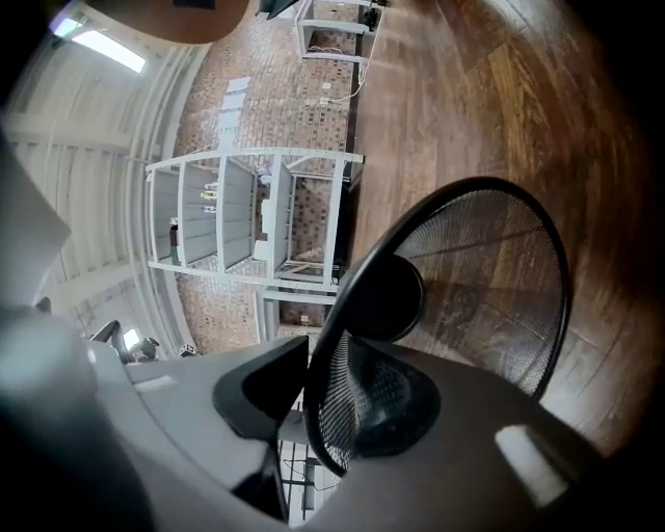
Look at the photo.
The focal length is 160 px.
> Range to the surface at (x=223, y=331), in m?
1.96 m.
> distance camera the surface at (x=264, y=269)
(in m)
1.74 m.
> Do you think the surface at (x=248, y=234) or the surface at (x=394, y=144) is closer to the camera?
The surface at (x=394, y=144).
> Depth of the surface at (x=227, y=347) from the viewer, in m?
2.05 m.
